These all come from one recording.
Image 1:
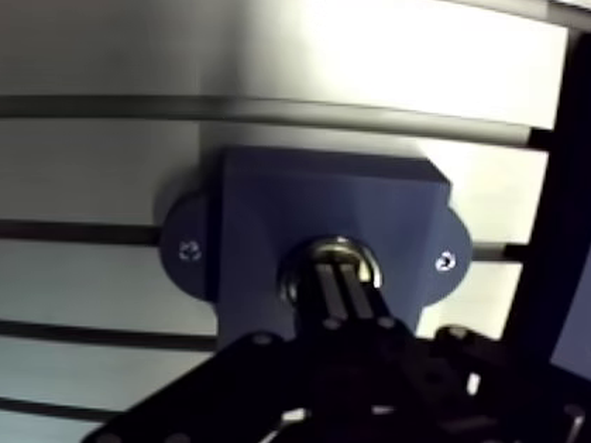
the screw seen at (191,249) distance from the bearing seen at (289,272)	4 cm
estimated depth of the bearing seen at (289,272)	18 cm
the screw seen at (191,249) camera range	19 cm
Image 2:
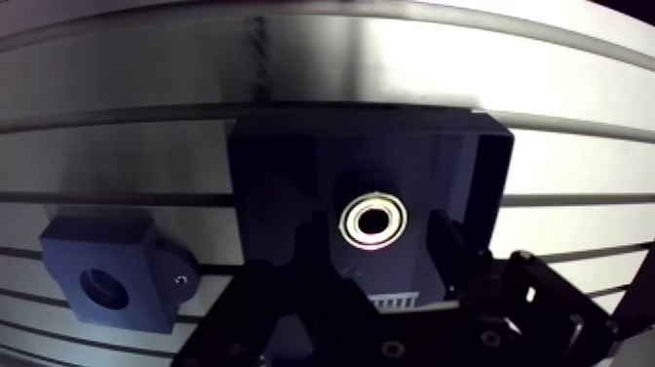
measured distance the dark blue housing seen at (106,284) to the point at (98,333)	9 cm
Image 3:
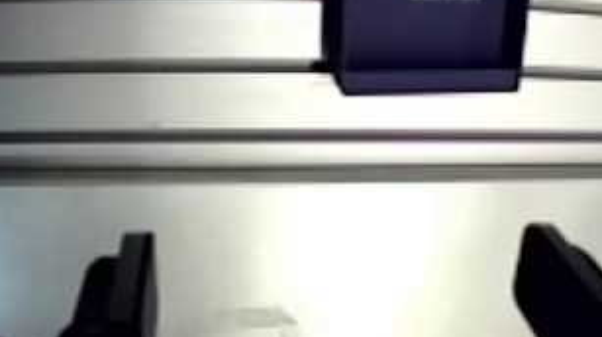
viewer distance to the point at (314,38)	49 cm
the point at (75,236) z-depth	52 cm
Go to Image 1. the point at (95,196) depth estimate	19 cm
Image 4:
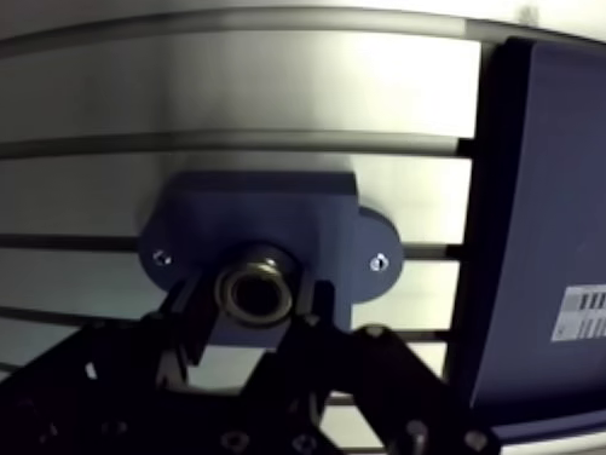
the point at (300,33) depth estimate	17 cm
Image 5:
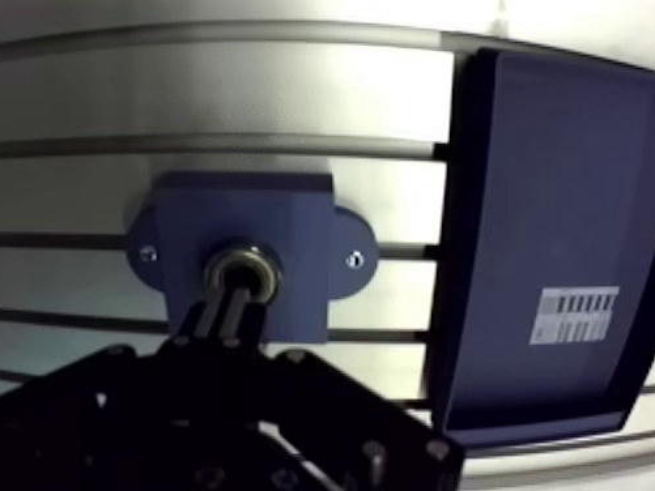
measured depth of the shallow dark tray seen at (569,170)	21 cm
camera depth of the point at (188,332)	15 cm
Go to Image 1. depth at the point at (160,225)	20 cm
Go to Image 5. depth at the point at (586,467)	32 cm
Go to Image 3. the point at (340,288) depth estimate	57 cm
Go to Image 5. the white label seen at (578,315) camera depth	25 cm
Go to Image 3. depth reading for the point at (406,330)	60 cm
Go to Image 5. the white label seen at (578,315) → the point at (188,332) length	21 cm
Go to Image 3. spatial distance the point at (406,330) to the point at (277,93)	23 cm
